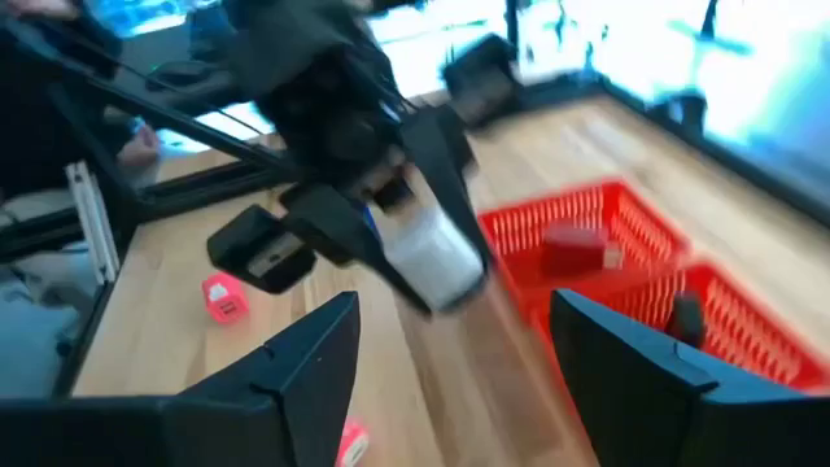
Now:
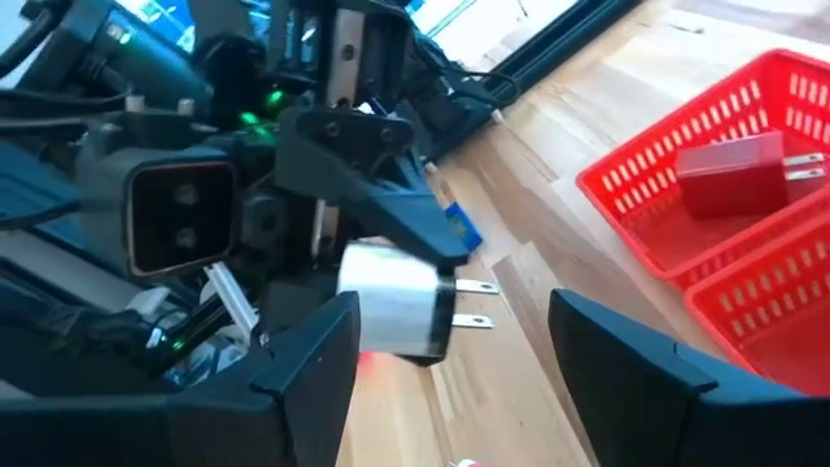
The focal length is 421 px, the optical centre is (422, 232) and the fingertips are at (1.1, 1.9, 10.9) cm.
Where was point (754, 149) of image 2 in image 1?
[591, 238]
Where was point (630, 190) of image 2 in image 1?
[510, 237]
